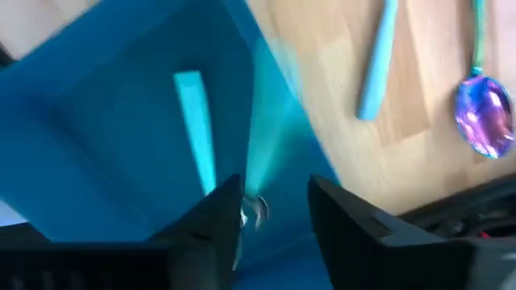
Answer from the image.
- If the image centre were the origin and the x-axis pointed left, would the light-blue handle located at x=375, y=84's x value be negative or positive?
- negative
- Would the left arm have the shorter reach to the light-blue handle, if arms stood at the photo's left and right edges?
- no
